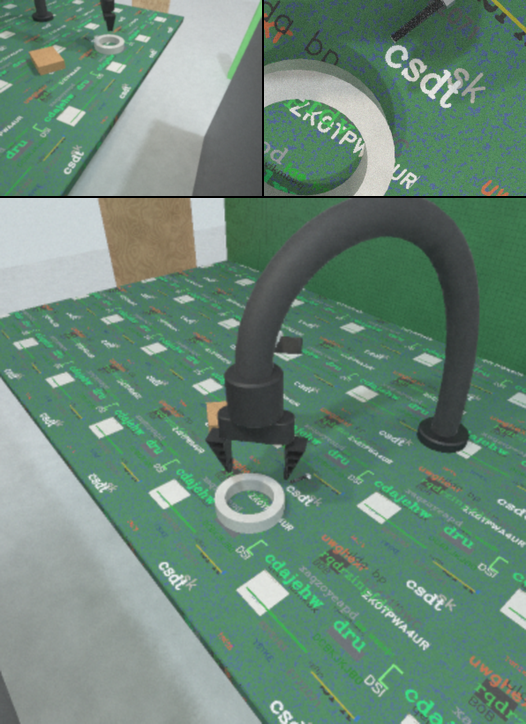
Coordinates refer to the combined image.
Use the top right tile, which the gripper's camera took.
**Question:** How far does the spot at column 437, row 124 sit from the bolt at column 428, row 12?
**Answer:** The estimated distance from the spot at column 437, row 124 to the bolt at column 428, row 12 is 6.8 cm.

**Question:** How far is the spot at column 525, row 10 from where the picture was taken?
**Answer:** From the lens, the spot at column 525, row 10 is about 22.3 cm away.

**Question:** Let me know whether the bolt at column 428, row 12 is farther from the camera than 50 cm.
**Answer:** No.

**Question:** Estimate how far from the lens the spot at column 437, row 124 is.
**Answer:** The camera depth at the spot at column 437, row 124 is 23.7 cm.

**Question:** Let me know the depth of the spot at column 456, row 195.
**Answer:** Measured from the camera, the spot at column 456, row 195 is 25.7 cm away.

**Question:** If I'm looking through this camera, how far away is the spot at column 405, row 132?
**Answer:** The camera is separated from the spot at column 405, row 132 by 23.6 cm.

